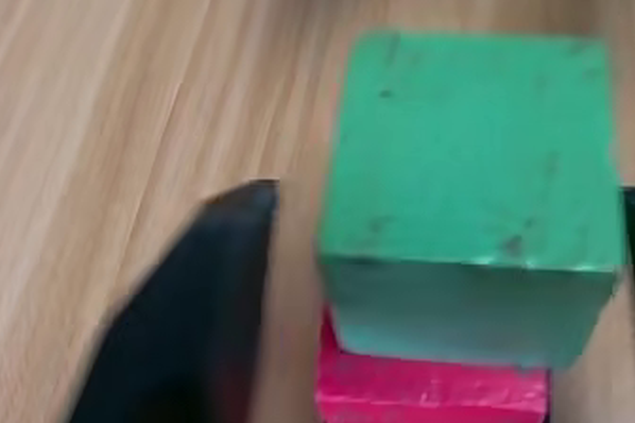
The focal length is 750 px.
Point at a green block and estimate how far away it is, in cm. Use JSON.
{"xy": [471, 193], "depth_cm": 9.2}
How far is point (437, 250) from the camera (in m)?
0.088
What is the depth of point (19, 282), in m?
0.178
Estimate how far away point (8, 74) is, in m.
0.217
